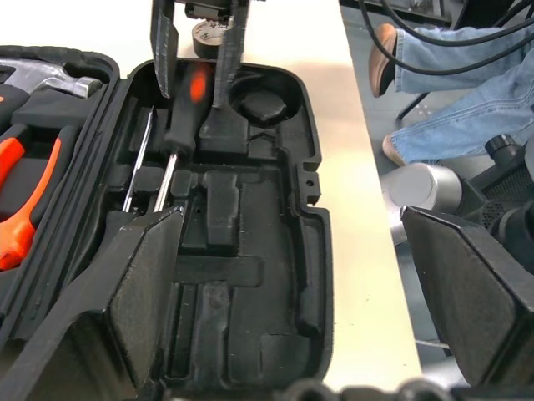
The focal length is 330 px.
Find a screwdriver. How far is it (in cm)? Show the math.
Position in the image: (193, 96)
Endpoints: (165, 133), (194, 141)
Size in pixels = √((194 - 165)² + (141 - 133)²) = 30 px
Actual size ≈ 2.1 cm
Depth = focal length · actual size / size in pixels = 330 · 2.1 / 30 = 23.1 cm
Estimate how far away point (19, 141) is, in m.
0.22
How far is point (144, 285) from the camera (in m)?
0.07
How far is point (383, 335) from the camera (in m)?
0.19
